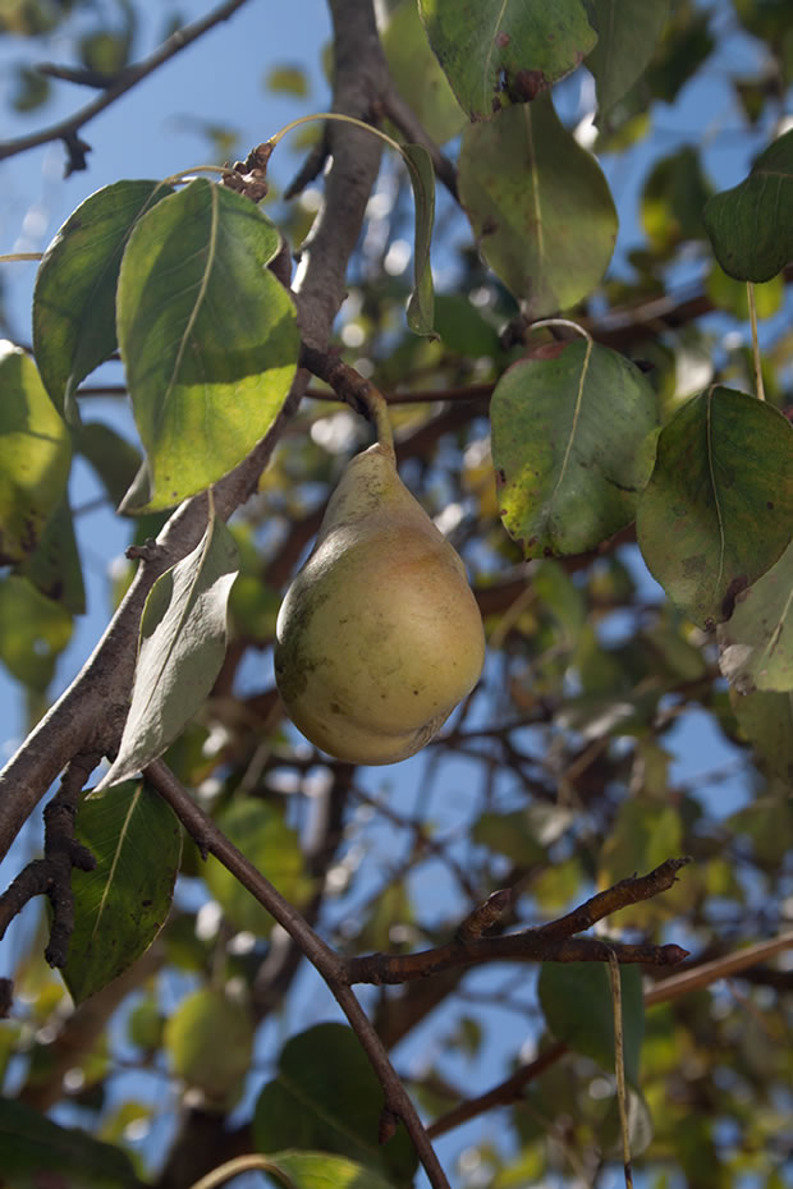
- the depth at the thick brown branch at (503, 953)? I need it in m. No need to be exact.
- About 0.44 meters.
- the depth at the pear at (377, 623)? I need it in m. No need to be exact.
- About 0.46 meters.
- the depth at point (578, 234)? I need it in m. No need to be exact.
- About 0.62 meters.
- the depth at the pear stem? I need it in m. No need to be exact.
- About 0.52 meters.
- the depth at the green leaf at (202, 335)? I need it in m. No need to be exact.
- About 0.44 meters.
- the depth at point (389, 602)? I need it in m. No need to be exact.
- About 0.46 meters.
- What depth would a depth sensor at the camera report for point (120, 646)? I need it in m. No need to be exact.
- About 0.48 meters.
